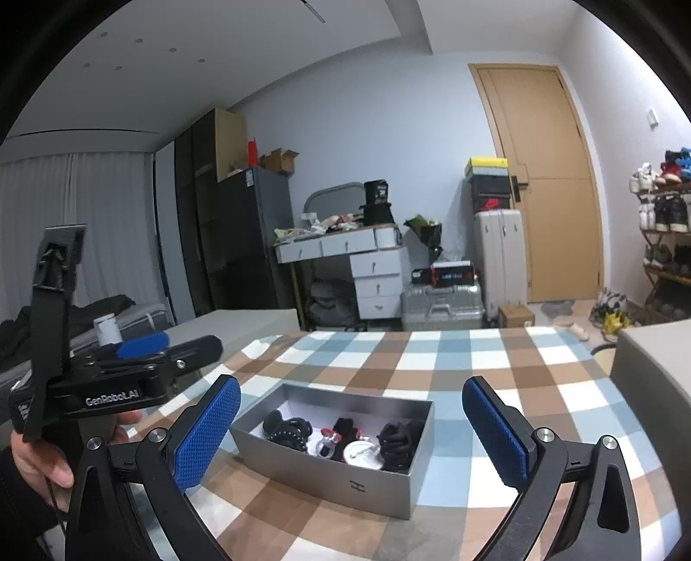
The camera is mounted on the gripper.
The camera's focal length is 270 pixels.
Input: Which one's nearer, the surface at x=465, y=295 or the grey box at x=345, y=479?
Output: the grey box at x=345, y=479
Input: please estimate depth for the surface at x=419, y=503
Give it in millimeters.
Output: approx. 175 mm
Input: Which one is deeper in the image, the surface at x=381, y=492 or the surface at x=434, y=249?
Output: the surface at x=434, y=249
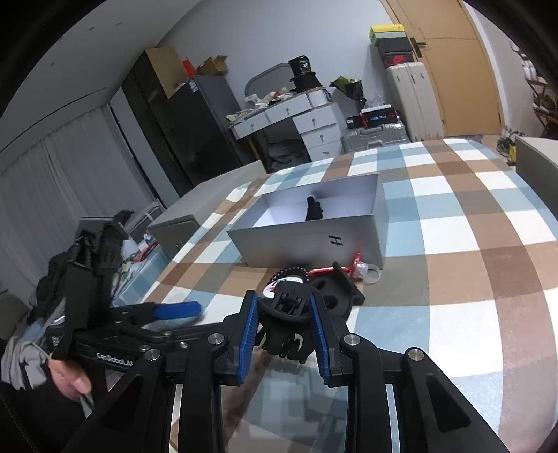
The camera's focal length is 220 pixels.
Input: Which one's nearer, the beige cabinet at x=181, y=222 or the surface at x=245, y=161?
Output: the beige cabinet at x=181, y=222
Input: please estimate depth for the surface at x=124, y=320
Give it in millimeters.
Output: approx. 151 mm
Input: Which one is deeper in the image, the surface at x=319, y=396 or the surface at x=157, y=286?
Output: the surface at x=157, y=286
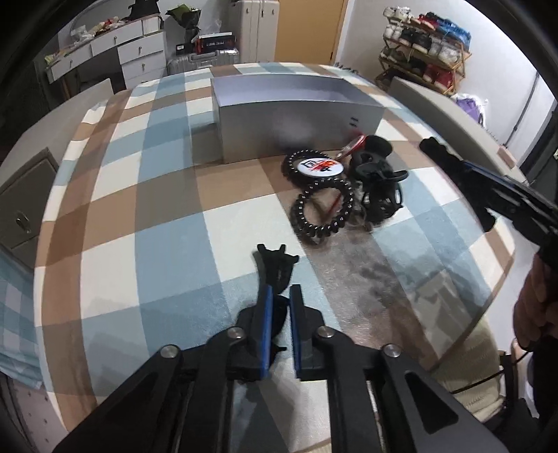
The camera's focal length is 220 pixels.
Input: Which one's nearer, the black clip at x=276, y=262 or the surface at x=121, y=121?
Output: the black clip at x=276, y=262
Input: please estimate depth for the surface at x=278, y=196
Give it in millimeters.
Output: approx. 186 mm
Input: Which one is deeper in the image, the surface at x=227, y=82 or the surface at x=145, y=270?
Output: the surface at x=227, y=82
